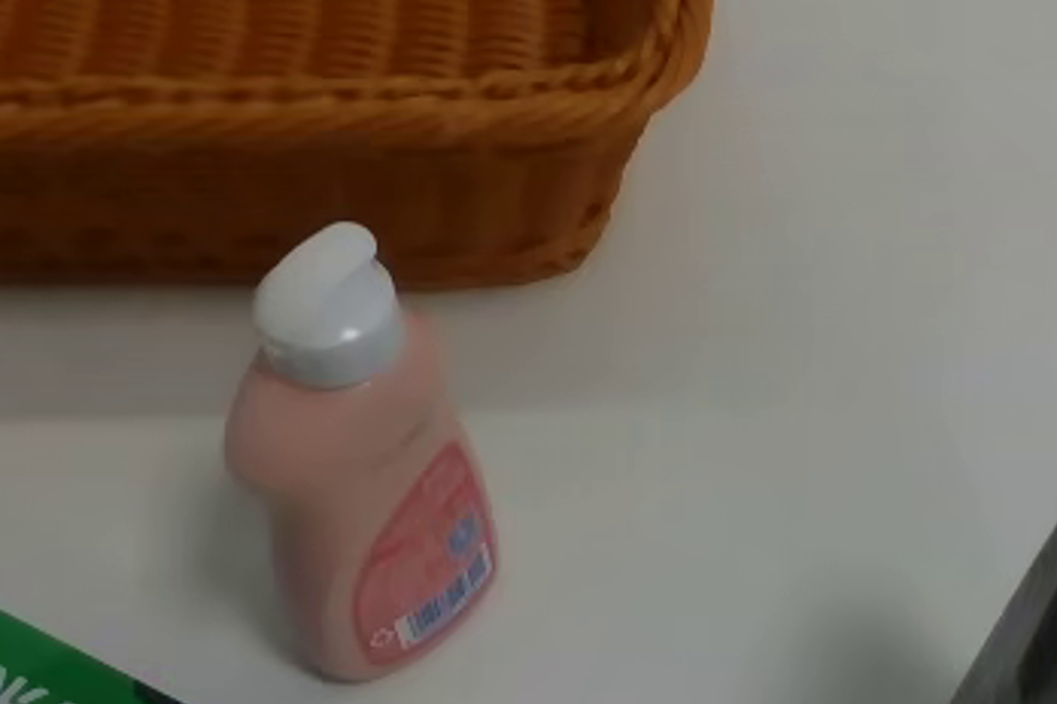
Query: Suppose another picture is butted against this photo's right edge. Is the basket at pixel (37, 59) nearer that shared border than the opposite edge?
Result: no
Query: Would the basket at pixel (37, 59) have to move leftward in the picture to reach its centre?
Result: no
